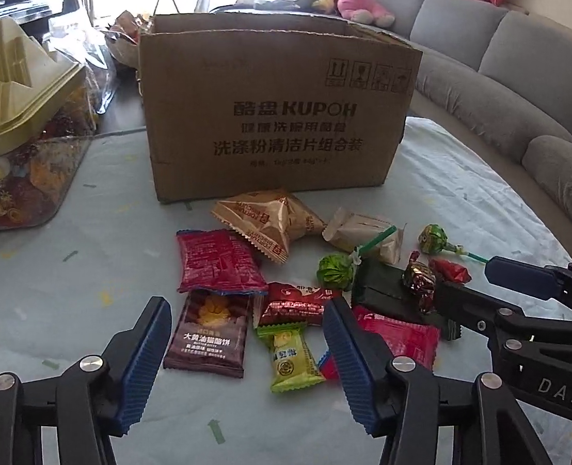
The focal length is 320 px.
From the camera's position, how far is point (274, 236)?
0.718 ft

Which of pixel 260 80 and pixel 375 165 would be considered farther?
pixel 375 165

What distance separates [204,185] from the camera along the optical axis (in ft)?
0.863

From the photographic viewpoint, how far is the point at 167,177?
247mm

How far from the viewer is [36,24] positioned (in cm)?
116.2

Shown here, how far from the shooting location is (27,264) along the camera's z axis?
0.192 meters

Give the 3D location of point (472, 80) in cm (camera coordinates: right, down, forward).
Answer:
(68.0, -52.1, 89.0)

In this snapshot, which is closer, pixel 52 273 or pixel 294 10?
pixel 52 273

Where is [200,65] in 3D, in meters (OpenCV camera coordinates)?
(-0.056, -0.114, 0.190)

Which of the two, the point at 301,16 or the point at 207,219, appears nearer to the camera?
the point at 207,219

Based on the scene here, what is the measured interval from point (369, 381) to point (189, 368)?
12.5 centimetres

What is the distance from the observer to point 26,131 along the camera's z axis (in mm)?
175

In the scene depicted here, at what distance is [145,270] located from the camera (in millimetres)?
212

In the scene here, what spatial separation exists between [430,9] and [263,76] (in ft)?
7.006

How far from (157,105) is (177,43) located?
0.157 feet

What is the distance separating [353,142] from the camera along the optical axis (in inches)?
10.76

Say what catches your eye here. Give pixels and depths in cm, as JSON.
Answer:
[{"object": "green candy", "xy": [291, 359], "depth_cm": 16.6}, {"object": "open cardboard box", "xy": [276, 117], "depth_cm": 23.6}, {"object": "pale tablecloth", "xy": [17, 315], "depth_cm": 16.0}, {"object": "olive mountain-shaped lid", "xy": [9, 139], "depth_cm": 16.2}, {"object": "brown biscuit packet", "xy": [211, 332], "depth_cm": 17.6}]

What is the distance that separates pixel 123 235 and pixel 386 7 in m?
2.550
